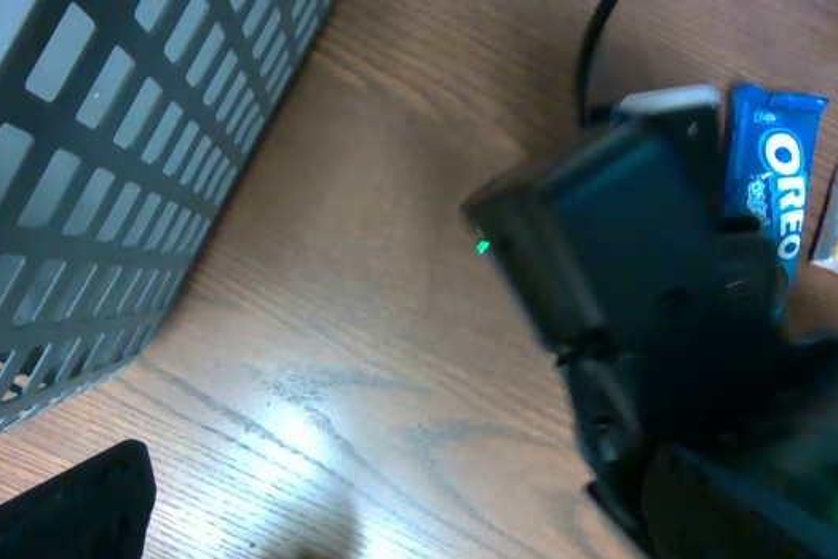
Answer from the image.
The displacement from the fingertips to the blue packet near 778,117 in the end-effector frame is 26.7 centimeters right, 2.2 centimeters up and 30.5 centimeters forward.
